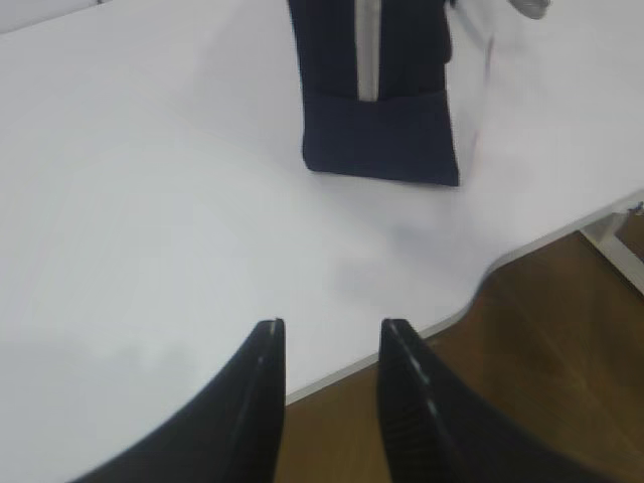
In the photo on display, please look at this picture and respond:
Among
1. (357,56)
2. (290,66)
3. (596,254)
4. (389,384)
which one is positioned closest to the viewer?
(389,384)

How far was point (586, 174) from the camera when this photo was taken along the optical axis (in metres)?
0.415

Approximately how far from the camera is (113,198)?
45.5cm

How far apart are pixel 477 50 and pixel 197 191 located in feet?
0.880

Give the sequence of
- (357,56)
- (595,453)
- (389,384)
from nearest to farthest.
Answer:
(389,384)
(357,56)
(595,453)

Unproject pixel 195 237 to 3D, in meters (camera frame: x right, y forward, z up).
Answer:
(-0.107, 0.419, -0.011)

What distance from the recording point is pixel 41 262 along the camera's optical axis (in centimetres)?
42.0

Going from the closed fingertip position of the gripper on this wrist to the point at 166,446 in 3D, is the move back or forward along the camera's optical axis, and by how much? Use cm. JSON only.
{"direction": "back", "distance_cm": 5.2}

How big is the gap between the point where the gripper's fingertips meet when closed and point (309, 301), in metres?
0.254

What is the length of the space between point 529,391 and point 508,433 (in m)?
1.107

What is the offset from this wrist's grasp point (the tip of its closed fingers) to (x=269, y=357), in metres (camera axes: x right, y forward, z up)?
(-0.012, -0.025, 0.006)

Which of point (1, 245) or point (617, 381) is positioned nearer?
point (1, 245)

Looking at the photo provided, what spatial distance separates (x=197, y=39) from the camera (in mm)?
599

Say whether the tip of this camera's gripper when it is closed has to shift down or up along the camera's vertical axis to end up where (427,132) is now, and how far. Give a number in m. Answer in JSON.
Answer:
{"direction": "up", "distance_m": 0.101}

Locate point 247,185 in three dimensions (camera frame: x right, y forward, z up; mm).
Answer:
(-68, 448, 36)

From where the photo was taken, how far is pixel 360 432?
103.6 centimetres

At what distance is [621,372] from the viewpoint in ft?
3.454

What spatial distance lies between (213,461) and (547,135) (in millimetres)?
451

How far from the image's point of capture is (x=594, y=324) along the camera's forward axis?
3.671 feet

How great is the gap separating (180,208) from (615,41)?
18.43 inches

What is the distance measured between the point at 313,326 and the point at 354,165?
0.141 m

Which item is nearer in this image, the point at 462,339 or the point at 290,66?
the point at 290,66

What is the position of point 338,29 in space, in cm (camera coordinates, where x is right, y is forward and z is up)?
(1.1, 31.7, 12.4)

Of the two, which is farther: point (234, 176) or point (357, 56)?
point (234, 176)

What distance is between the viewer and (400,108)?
0.353 m

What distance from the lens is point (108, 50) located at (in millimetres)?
603

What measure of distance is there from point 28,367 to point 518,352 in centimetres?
99.7
